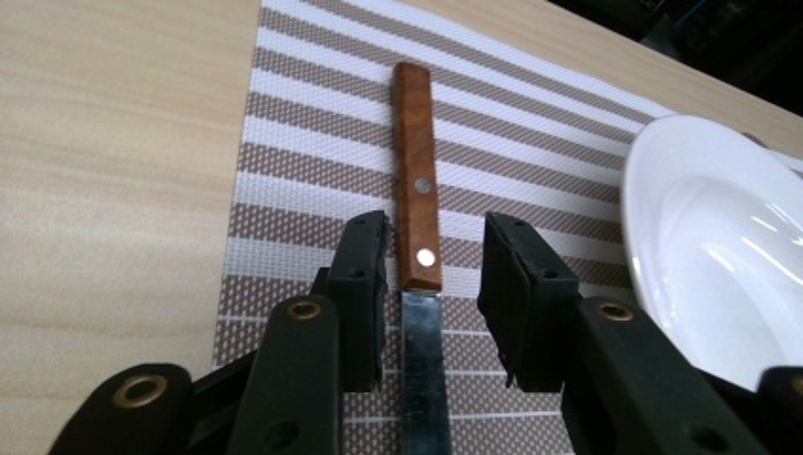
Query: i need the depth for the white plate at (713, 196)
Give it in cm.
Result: Approximately 20.3cm.
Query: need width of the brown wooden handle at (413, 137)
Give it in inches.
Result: 0.5in or so.
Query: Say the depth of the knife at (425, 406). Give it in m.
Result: About 0.096m.
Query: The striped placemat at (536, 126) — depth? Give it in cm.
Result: About 20.6cm from the camera.
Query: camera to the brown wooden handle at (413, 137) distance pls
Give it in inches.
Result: Depth: 6.0in.
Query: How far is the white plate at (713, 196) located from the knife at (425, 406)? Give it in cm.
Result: About 19.3cm apart.
